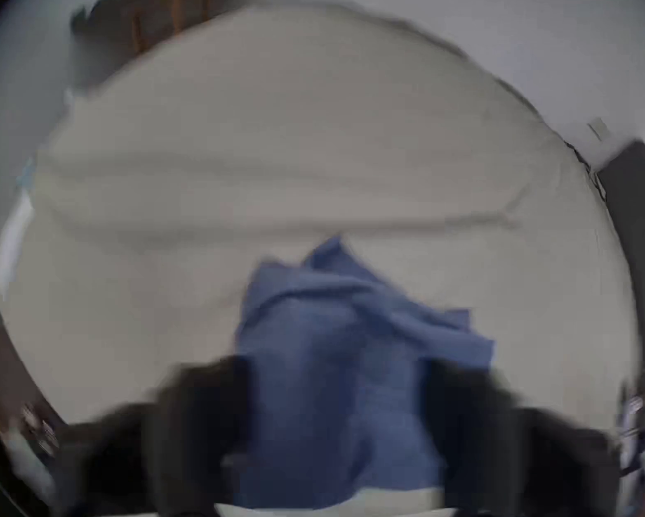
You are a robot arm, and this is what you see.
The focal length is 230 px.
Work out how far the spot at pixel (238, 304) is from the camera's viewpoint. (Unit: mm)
Approximately 189 millimetres

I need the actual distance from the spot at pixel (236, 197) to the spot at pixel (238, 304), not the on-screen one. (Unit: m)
Approximately 0.109 metres

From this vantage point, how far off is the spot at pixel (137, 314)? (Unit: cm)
Approximately 16.8 centimetres

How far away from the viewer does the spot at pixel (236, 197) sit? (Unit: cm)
Approximately 22.5 centimetres

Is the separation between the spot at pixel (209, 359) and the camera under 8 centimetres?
No

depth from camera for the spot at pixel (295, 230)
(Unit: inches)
Approximately 8.7 inches

